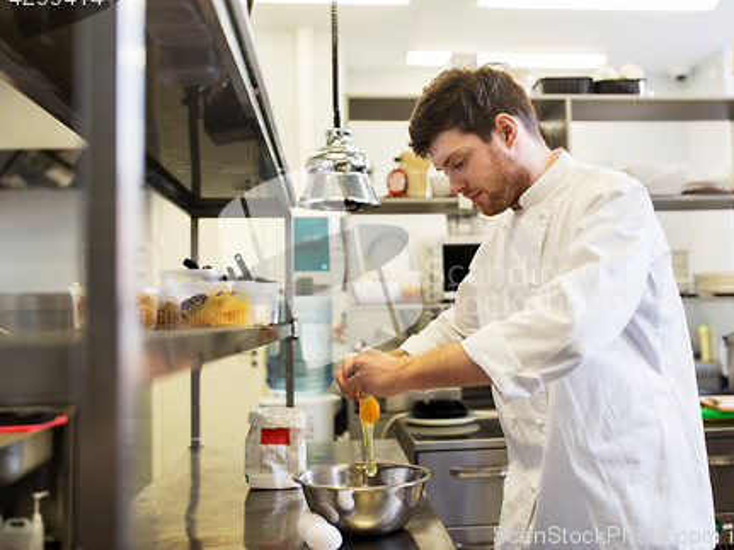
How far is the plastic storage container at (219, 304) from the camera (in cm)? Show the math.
Edges: (177, 304), (254, 304)
Physical size ≈ 11.2 cm
Size in pixels = 254 - 177 = 77 px
Focal length ≈ 630 px
Distance from the camera = focal length × physical size / size in pixels = 630 × 11.2 / 77 = 91.6 cm
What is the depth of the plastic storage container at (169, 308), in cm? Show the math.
Edges: (167, 288), (167, 328)
Physical size ≈ 5.4 cm
Size in pixels = 328 - 288 = 40 px
Distance from the camera = focal length × physical size / size in pixels = 630 × 5.4 / 40 = 85.0 cm
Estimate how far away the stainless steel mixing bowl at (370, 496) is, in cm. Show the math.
Edges: (293, 476), (432, 475)
Physical size ≈ 24.1 cm
Size in pixels = √((432 - 293)² + (476 - 475)²) = 139 px
Distance from the camera = focal length × physical size / size in pixels = 630 × 24.1 / 139 = 109.2 cm
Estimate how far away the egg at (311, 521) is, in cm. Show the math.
Edges: (299, 536), (323, 517)
Physical size ≈ 5.3 cm
Size in pixels = √((323 - 299)² + (536 - 517)²) = 31 px
Distance from the camera = focal length × physical size / size in pixels = 630 × 5.3 / 31 = 107.7 cm
